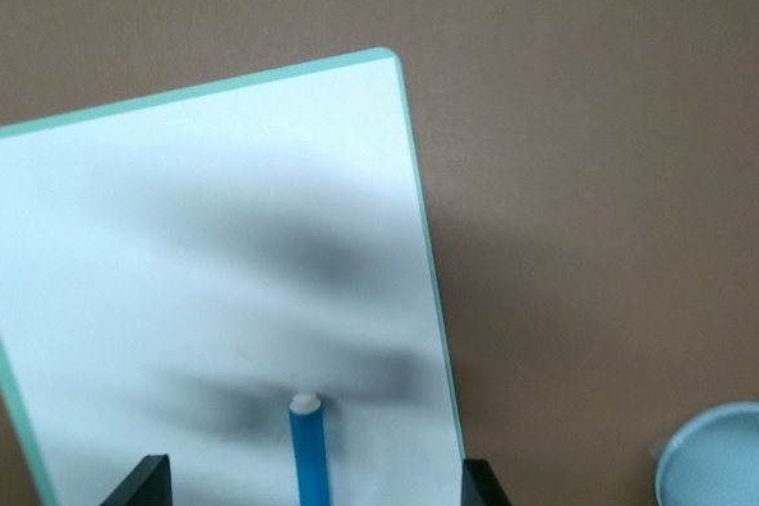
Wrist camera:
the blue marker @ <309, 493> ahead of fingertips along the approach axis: 7.5 centimeters
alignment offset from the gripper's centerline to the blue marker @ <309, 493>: left by 1.0 centimeters, then down by 5.0 centimeters
